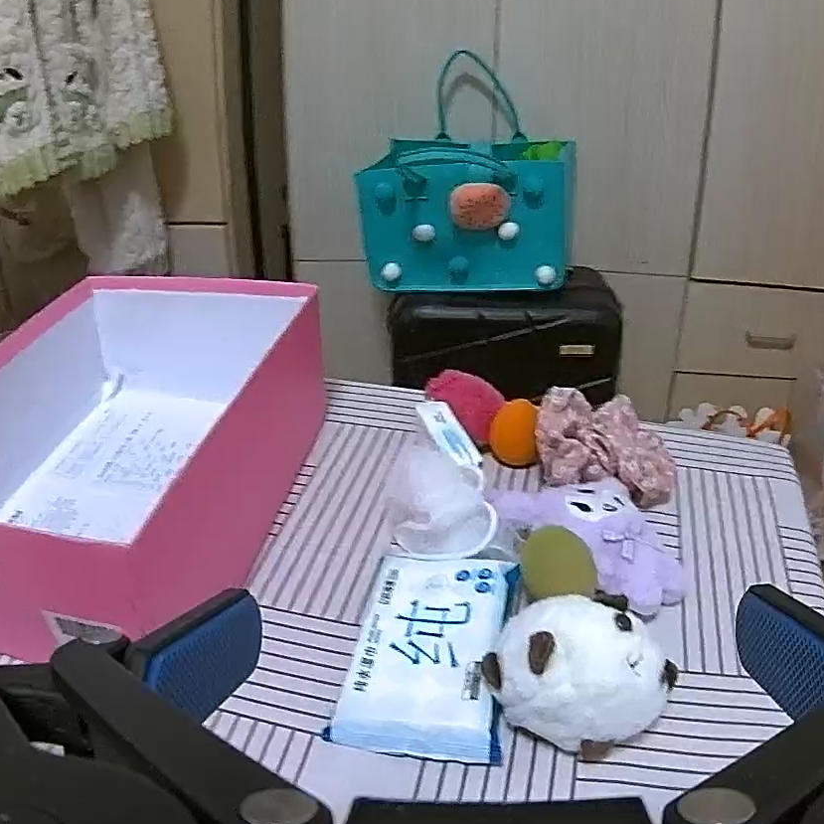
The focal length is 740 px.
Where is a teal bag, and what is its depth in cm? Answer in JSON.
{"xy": [448, 216], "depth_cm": 99.7}
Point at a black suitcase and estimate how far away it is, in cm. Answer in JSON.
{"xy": [532, 342], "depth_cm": 105.7}
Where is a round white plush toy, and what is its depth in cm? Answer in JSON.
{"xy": [576, 669], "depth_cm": 29.5}
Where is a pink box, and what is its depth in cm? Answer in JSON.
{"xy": [122, 453], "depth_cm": 49.7}
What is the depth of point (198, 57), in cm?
112.3
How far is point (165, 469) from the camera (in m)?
0.487
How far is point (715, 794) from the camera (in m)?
0.063
